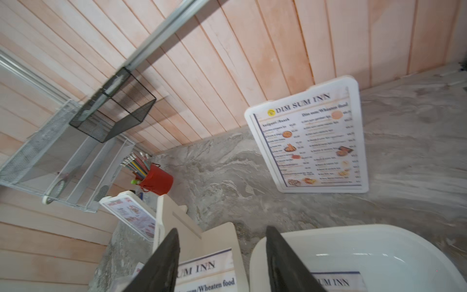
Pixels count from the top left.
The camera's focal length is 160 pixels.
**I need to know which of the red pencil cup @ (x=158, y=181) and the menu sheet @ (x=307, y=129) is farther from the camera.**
the red pencil cup

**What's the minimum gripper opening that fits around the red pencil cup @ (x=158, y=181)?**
That'd be about 107 mm.

